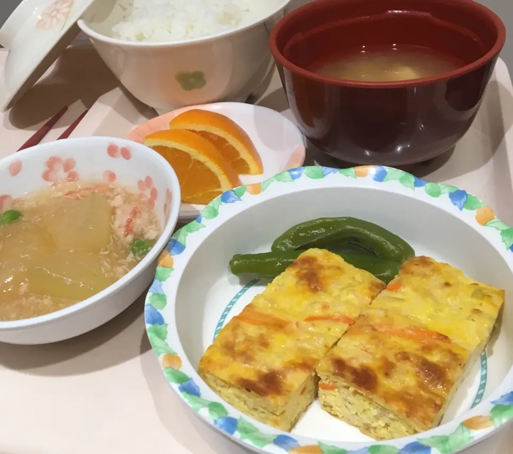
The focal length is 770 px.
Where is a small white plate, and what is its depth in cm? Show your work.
Location: (258, 128)
Edges: (128, 135), (303, 143)
Size in the image = √((303 - 128)² + (143 - 135)²) = 175 px
Real size ≈ 10.5 cm
Depth = focal length × real size / size in the image = 770 × 10.5 / 175 = 46.2 cm
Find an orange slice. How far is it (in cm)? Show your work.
Location: (194, 164)
Edges: (154, 132), (226, 190)
Size in the image = √((226 - 154)² + (190 - 132)²) = 92 px
Real size ≈ 5.1 cm
Depth = focal length × real size / size in the image = 770 × 5.1 / 92 = 42.7 cm
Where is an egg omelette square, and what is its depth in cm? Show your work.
Location: (410, 349)
Edges: (346, 420), (472, 281)
Size in the image = √((472 - 346)² + (420 - 281)²) = 188 px
Real size ≈ 8.1 cm
Depth = focal length × real size / size in the image = 770 × 8.1 / 188 = 33.2 cm
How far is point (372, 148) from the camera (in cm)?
39.9
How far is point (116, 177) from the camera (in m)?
0.424
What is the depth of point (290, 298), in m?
0.357
